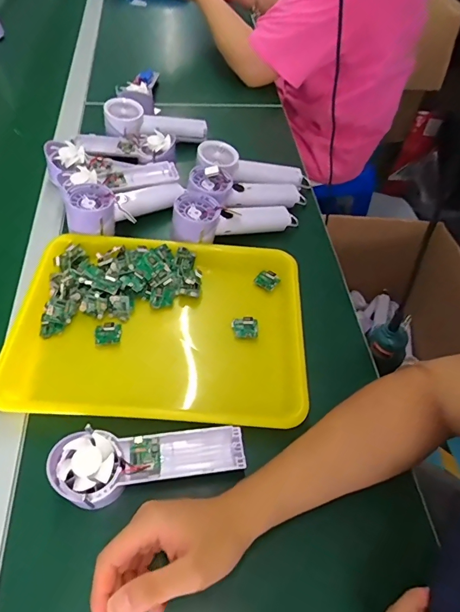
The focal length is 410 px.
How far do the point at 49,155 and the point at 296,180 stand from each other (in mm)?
384

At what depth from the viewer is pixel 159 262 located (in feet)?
1.685

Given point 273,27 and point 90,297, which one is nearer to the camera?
point 90,297

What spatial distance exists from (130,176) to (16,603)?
0.537 meters

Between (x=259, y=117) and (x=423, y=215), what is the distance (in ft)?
2.980

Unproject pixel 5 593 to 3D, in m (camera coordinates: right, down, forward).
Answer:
(-0.191, 0.245, 0.346)

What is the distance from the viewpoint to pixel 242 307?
1.770ft

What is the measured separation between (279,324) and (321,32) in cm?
57.4

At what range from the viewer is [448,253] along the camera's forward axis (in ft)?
3.589

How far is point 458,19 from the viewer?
1.155 metres

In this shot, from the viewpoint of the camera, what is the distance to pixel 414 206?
1523mm

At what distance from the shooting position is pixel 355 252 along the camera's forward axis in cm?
118.1

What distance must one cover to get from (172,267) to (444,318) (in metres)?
1.013

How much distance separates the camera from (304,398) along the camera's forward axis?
43.5 cm

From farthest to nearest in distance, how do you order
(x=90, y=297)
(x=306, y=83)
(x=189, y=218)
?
(x=306, y=83), (x=189, y=218), (x=90, y=297)

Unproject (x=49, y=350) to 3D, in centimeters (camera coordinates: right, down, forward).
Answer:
(-21.0, 5.1, 47.3)

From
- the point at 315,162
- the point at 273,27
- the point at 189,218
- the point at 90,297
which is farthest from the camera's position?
the point at 315,162

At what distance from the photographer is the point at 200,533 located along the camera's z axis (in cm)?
32.1

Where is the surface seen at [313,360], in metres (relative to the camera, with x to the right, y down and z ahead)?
(0.138, 0.091, 0.677)

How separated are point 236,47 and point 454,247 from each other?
73.2 cm

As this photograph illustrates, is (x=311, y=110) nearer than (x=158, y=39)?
Yes

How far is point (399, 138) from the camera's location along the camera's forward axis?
60.23 inches
